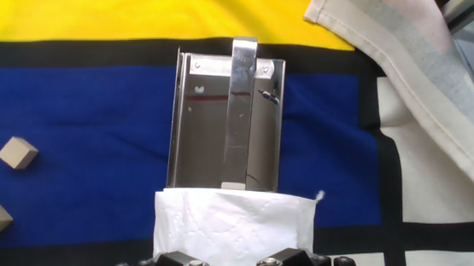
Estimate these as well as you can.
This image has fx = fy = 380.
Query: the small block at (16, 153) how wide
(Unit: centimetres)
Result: 2.4
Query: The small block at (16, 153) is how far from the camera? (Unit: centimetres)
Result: 32.5
